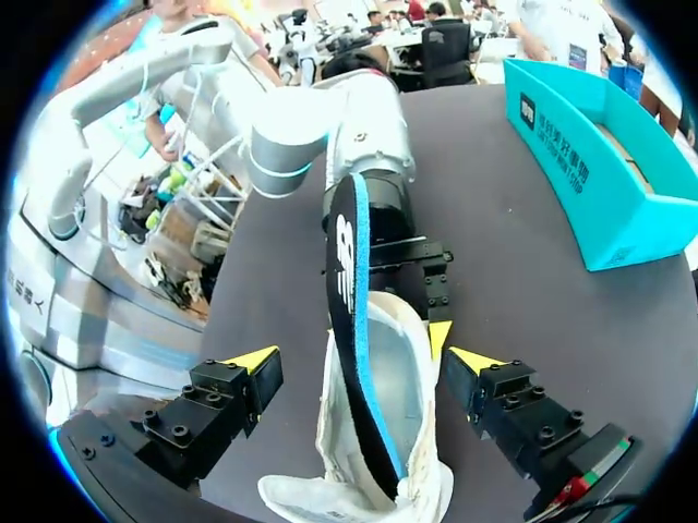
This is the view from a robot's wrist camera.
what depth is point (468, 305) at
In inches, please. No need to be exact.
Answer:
9
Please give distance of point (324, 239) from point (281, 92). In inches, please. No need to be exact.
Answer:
9
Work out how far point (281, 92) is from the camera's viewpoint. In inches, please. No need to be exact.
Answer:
9
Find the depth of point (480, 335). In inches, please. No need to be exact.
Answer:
8
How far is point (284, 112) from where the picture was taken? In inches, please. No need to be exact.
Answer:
9
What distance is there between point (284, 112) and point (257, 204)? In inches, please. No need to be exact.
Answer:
12
